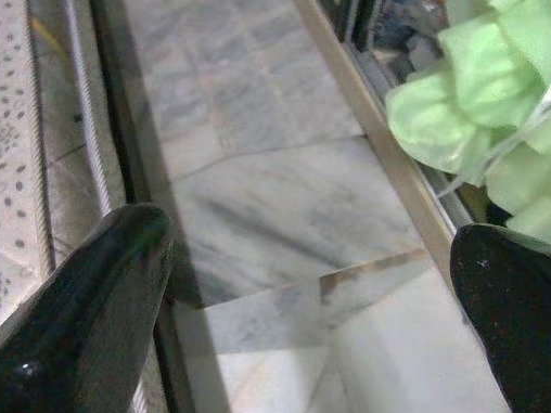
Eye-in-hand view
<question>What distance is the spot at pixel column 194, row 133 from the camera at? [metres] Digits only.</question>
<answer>0.944</answer>
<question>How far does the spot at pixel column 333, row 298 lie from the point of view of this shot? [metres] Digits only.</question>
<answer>0.773</answer>
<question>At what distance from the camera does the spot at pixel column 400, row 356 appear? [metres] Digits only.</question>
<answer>0.724</answer>
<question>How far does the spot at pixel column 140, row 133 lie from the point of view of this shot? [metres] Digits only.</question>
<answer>0.949</answer>
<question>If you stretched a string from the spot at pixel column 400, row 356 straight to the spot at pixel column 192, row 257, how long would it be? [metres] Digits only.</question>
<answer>0.405</answer>
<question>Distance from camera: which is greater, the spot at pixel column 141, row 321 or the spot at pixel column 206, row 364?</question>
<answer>spot at pixel column 206, row 364</answer>
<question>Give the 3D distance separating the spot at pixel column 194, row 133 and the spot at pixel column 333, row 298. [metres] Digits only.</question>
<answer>0.454</answer>
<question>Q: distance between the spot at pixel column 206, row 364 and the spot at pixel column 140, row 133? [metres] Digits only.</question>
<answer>0.503</answer>
